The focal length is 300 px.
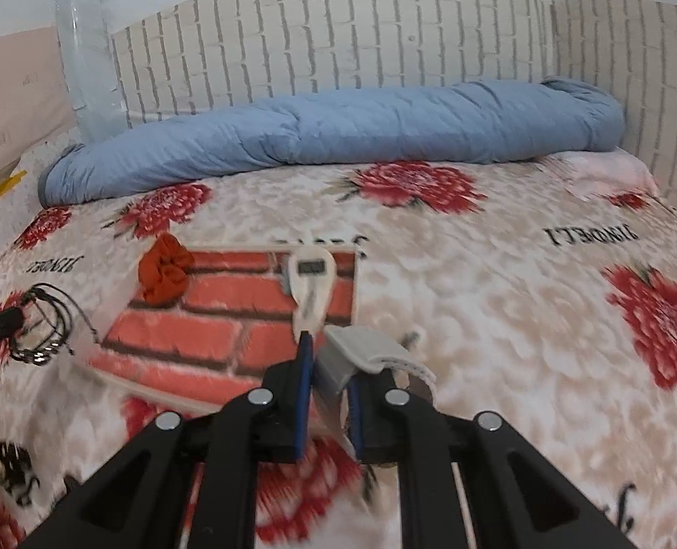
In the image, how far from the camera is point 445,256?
39.9 cm

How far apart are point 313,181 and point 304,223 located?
187 millimetres

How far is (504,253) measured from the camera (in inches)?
15.67

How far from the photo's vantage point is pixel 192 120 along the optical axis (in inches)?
30.32

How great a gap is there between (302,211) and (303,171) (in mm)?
210

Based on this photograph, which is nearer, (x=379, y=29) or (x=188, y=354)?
(x=188, y=354)

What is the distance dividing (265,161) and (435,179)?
41.1 cm

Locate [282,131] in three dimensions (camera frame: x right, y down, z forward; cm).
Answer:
(-13.5, -34.7, 67.3)

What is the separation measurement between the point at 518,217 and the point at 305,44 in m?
0.91

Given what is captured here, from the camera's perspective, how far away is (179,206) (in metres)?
0.61

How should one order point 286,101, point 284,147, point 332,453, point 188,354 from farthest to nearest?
point 286,101 > point 284,147 > point 188,354 > point 332,453

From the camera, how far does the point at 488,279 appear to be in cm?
35.6

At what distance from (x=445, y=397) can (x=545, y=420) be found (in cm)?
10.6

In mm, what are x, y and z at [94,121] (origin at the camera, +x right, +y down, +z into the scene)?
(-1091, -671, 897)

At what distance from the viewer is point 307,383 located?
89mm

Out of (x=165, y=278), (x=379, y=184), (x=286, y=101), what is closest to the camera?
(x=165, y=278)

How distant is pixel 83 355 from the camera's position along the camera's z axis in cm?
28.5

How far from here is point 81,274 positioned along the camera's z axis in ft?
1.41

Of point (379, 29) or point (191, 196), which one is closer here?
point (191, 196)

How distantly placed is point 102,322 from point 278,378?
374mm

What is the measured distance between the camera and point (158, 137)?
71.3 cm

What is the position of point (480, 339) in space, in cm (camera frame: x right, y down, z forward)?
(15.0, 7.1, 29.3)

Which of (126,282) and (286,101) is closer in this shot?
(126,282)
